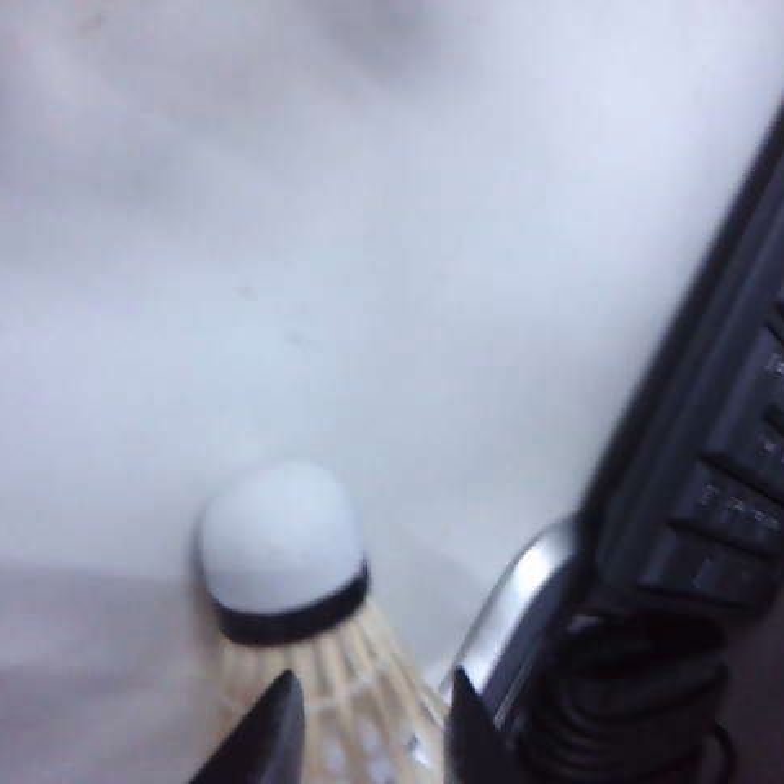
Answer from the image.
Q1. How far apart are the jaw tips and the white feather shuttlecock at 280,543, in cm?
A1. roughly 2.9cm

